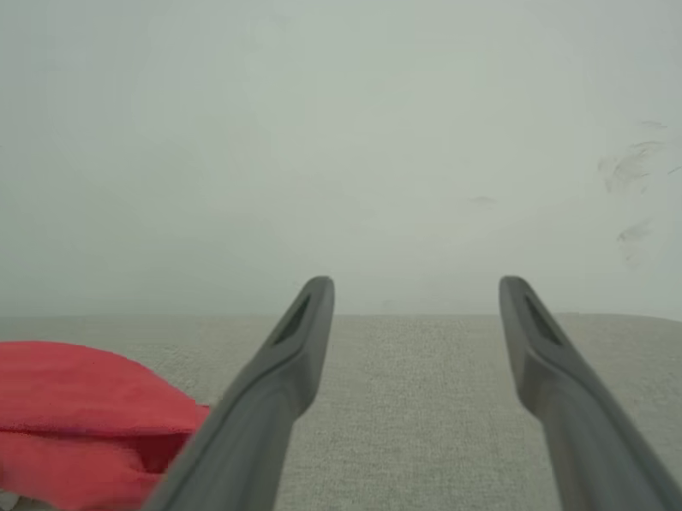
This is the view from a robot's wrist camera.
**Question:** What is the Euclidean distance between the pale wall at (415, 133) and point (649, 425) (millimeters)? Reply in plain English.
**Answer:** The distance from the pale wall at (415, 133) to point (649, 425) is 413 mm.

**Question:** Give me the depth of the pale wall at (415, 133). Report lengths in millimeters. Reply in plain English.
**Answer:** From the lens, the pale wall at (415, 133) is about 535 mm away.

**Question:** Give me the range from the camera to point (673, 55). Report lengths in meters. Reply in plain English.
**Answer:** From where the picture was taken, point (673, 55) is about 0.445 m away.

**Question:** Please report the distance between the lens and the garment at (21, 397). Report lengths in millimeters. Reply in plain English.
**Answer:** The estimated depth of the garment at (21, 397) from the camera is 219 mm.

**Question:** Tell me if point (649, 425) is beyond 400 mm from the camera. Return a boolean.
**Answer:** False

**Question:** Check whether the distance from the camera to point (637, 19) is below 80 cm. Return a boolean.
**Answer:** True

